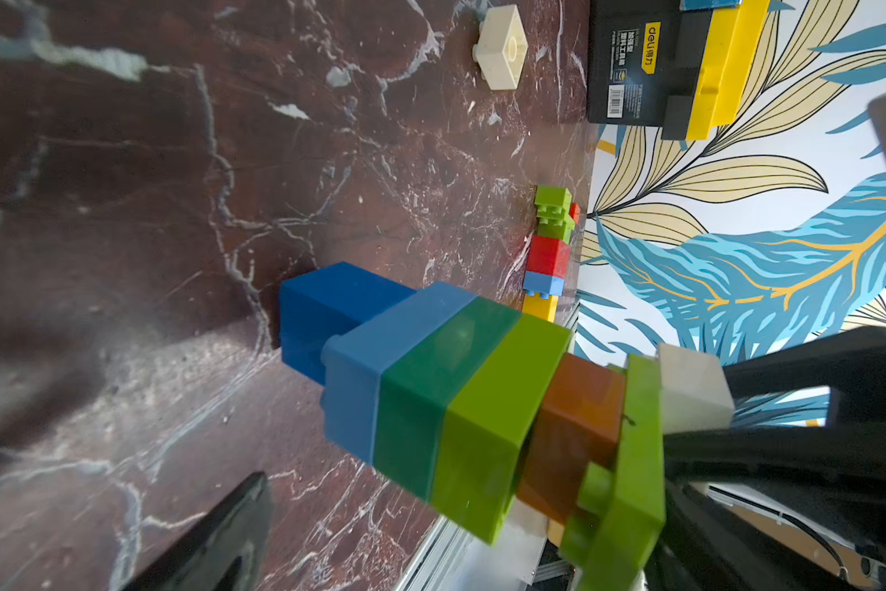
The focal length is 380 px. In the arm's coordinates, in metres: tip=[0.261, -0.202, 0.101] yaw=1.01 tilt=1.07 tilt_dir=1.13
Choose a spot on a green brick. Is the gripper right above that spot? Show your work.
Green brick: pixel (423, 381)
Where the gripper would land: (451, 485)
Error right in the image ≈ 0.003 m
Error up in the image ≈ 0.023 m
Image right, in the arm's axes = (cos(yaw), sin(yaw)) = (cos(1.01), sin(1.01)) = (0.532, 0.847)
Image up, in the arm's axes = (-sin(yaw), cos(yaw)) = (-0.847, 0.532)
Move = error right * image right + error up * image up = 0.003 * (0.532, 0.847) + 0.023 * (-0.847, 0.532) = (-0.018, 0.015) m
Goal = tip + move = (0.261, -0.202) + (-0.018, 0.015) = (0.243, -0.187) m
Distance to move = sqrt((-0.018)^2 + 0.015^2) = 0.023 m
Lined up (within 0.02 m)? 0.023 >= 0.02, so no
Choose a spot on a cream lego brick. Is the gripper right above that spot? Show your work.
Cream lego brick: pixel (502, 43)
Where the gripper would land: (451, 485)
Error right in the image ≈ 0.179 m
Error up in the image ≈ 0.122 m
Image right, in the arm's axes = (cos(yaw), sin(yaw)) = (cos(1.01), sin(1.01)) = (0.532, 0.847)
Image up, in the arm's axes = (-sin(yaw), cos(yaw)) = (-0.847, 0.532)
Move = error right * image right + error up * image up = 0.179 * (0.532, 0.847) + 0.122 * (-0.847, 0.532) = (-0.008, 0.217) m
Goal = tip + move = (0.261, -0.202) + (-0.008, 0.217) = (0.253, 0.015) m
Distance to move = sqrt((-0.008)^2 + 0.217^2) = 0.217 m
Lined up (within 0.02 m)? 0.217 >= 0.02, so no
